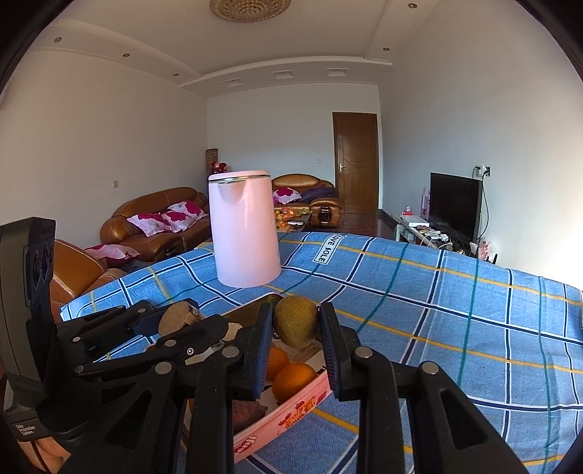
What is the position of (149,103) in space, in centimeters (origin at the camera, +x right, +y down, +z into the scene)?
(-220.0, -224.3, 229.9)

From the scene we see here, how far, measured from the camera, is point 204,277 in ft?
1.506

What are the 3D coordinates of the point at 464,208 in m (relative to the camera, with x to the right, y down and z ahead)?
(1.238, -0.315, 1.264)

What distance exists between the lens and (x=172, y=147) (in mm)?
3061

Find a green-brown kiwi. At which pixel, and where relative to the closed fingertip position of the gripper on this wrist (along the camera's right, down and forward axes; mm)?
(295,320), offset (0, -2, -21)

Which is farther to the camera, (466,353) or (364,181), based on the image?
(364,181)

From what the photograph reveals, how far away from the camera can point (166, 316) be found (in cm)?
13.9

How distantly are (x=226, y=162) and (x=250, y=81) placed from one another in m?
1.723

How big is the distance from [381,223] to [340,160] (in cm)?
144.7

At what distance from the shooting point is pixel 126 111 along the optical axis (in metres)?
1.928

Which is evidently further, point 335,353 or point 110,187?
point 110,187

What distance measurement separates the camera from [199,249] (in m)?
0.523

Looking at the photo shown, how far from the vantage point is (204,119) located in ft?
12.470

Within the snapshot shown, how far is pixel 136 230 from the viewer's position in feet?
6.417

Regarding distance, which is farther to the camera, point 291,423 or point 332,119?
point 332,119

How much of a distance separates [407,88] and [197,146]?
3769mm

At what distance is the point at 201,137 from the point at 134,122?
1.779m

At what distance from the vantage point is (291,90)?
3542 millimetres
